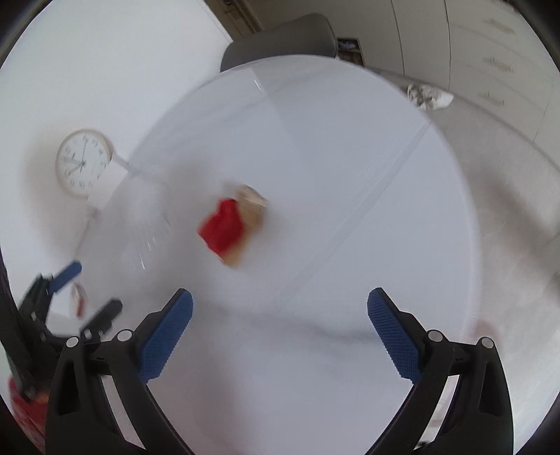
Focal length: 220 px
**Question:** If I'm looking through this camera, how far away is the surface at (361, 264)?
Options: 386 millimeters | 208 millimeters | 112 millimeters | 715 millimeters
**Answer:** 208 millimeters

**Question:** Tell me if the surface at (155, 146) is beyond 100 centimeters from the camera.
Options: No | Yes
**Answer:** No

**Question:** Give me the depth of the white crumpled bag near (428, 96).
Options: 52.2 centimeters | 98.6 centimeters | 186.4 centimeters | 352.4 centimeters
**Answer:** 98.6 centimeters

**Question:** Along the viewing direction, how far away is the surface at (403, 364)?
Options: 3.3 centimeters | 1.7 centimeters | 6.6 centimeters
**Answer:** 6.6 centimeters

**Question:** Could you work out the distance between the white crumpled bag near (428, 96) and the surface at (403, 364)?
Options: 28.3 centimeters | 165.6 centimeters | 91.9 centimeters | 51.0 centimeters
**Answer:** 165.6 centimeters

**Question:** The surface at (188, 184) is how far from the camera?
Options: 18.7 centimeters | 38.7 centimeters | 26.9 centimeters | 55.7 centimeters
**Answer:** 38.7 centimeters

